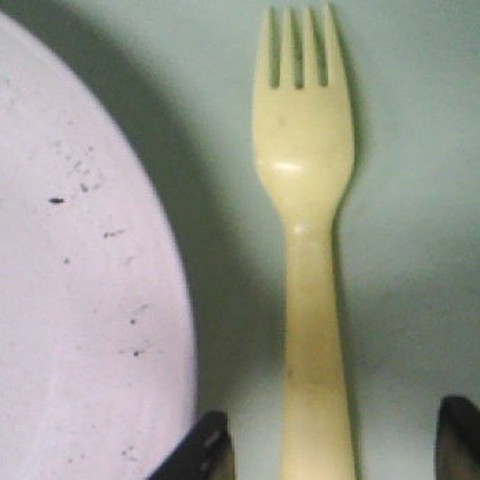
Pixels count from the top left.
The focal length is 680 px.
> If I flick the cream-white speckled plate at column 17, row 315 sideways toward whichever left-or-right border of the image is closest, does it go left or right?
left
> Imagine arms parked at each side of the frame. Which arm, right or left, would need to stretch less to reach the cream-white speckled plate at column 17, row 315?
left
